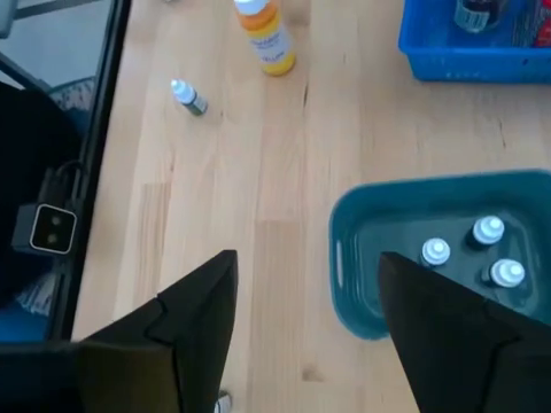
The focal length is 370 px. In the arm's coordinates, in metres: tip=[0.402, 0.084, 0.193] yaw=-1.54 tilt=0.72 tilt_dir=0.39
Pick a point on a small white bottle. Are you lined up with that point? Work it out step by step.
Small white bottle: at (188, 98)
Where the gripper would land if lowered straight down: (368, 303)
Error right in the image ~ -0.154 m
Error up in the image ~ 0.194 m
Image right, in the arm's axes = (cos(yaw), sin(yaw)) = (cos(-1.54), sin(-1.54)) = (0.031, -1.000)
Image up, in the arm's axes = (-sin(yaw), cos(yaw)) = (1.000, 0.031)
Move = error right * image right + error up * image up = -0.154 * (0.031, -1.000) + 0.194 * (1.000, 0.031) = (0.189, 0.160) m
Goal = tip + move = (0.402, 0.084) + (0.189, 0.160) = (0.591, 0.244) m
Distance to move = sqrt(0.189**2 + 0.160**2) = 0.248 m
Lined up (within 0.02 m)? 0.248 >= 0.02, so no
